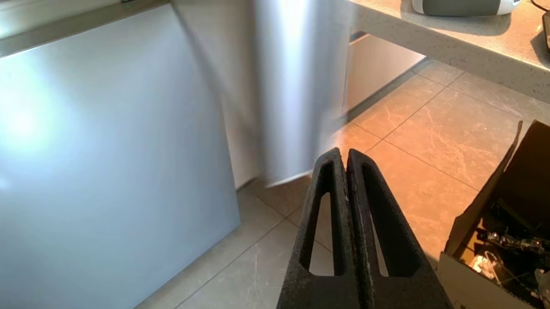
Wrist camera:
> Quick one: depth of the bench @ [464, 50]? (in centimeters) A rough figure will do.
48cm.
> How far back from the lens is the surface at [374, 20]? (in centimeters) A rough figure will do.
55cm.
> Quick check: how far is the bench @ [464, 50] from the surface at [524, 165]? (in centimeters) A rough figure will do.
72cm.
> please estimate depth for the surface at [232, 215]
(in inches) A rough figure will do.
46in.
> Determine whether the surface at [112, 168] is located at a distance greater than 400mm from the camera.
Yes.
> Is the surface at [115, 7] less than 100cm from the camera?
Yes.
